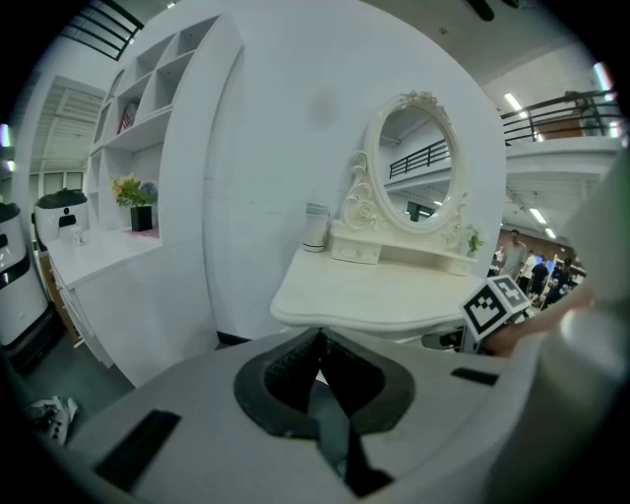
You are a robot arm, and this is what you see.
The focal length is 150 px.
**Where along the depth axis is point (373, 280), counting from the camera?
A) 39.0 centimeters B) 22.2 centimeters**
A)

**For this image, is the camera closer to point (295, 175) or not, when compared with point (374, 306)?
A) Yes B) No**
B)

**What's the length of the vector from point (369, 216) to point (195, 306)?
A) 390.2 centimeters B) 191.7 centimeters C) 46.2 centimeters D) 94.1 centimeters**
D)

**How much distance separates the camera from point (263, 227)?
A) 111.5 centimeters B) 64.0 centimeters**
B)

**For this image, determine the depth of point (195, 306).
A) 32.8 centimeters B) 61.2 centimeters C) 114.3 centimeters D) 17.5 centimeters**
B)

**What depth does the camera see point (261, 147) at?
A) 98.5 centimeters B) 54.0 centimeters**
B)

